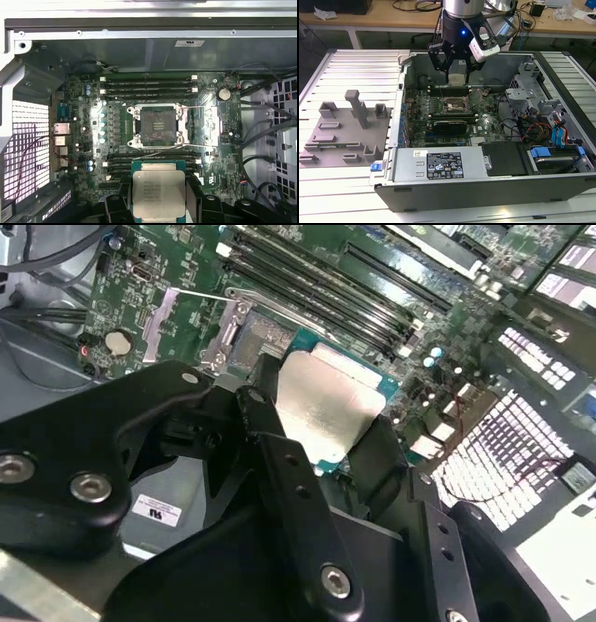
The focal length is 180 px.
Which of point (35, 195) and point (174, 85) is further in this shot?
point (174, 85)

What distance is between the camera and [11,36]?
0.159 m

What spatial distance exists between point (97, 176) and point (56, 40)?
0.722ft

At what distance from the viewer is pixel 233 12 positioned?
16.1 centimetres

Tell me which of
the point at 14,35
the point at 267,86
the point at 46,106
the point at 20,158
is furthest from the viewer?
the point at 267,86

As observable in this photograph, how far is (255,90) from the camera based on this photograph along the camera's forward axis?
323mm

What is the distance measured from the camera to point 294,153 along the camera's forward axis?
23.1 cm

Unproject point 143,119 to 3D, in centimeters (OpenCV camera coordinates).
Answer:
(-0.8, 0.9, 30.6)

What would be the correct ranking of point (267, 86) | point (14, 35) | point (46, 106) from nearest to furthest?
point (14, 35) < point (46, 106) < point (267, 86)

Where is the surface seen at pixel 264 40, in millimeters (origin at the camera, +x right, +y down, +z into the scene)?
(112, -71, 175)

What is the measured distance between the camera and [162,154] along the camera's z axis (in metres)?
0.307

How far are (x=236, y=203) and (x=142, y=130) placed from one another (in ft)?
0.698

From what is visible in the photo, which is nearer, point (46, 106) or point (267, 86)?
point (46, 106)

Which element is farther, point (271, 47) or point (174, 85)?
point (174, 85)

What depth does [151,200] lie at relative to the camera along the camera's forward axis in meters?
0.144

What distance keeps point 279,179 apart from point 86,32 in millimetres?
369

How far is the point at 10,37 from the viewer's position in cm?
15.9

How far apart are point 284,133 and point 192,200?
18.3cm

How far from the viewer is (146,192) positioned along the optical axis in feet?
0.474

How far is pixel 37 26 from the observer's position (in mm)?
158

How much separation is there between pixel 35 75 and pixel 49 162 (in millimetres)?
134

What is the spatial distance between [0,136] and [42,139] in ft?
0.270

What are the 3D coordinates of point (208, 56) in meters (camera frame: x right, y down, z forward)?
(0.080, -0.076, 0.244)
